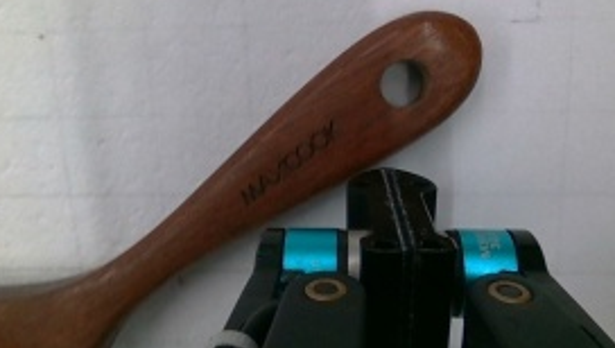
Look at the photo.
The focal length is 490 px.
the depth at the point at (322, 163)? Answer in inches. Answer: 4.1 inches
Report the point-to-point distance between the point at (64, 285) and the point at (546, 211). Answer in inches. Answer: 4.5 inches
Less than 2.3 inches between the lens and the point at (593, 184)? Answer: No
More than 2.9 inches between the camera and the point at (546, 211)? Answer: Yes
